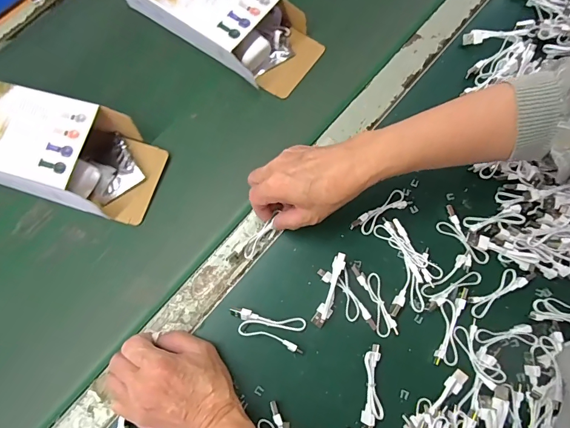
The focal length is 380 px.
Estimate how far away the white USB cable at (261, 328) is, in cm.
38.2
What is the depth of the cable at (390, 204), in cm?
41.7
